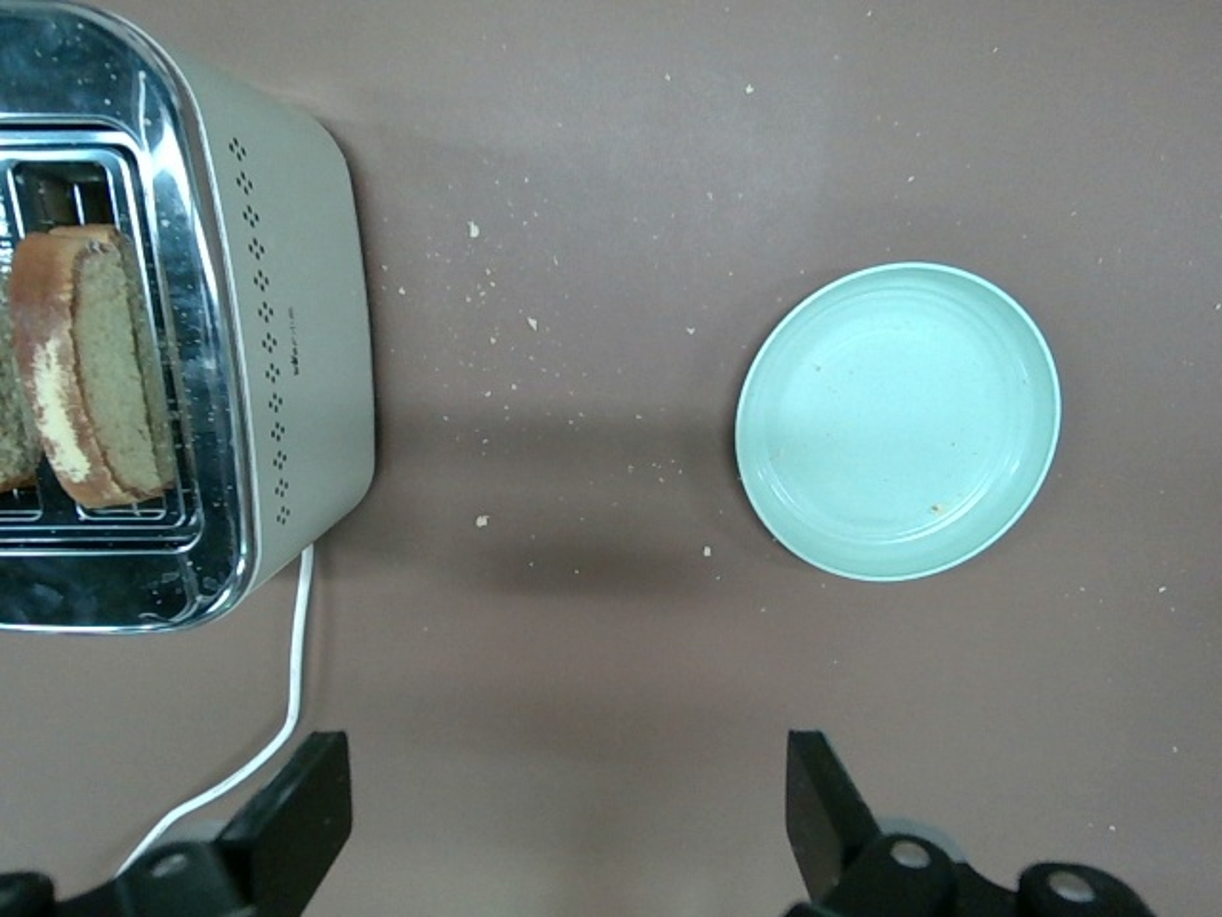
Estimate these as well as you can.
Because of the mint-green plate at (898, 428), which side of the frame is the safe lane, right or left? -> left
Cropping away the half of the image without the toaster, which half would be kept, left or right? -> left
